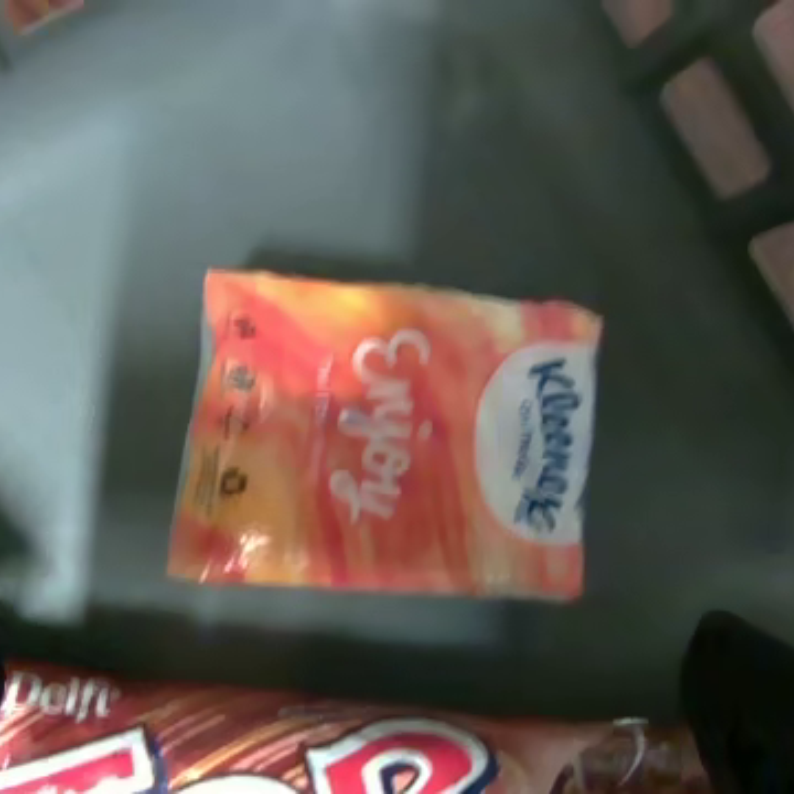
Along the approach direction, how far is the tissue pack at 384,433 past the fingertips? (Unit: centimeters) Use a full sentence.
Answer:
Moving straight along its axis, the tool tip reaches the level of the tissue pack at 384,433 after 3.6cm.
